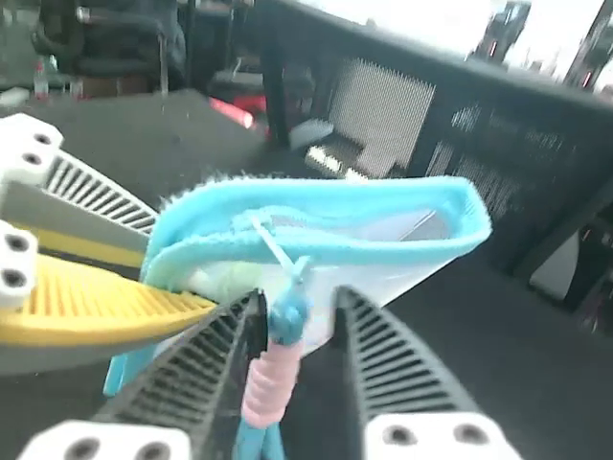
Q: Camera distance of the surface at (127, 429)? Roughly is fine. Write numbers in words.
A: Seven centimetres
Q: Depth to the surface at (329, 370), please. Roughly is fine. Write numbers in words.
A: Thirty-two centimetres
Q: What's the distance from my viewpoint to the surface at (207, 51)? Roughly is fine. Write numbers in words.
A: One hundred eighty-four centimetres
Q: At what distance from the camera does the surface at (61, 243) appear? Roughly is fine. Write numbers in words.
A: Sixteen centimetres
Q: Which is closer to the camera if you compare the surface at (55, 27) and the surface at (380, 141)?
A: The surface at (380, 141)
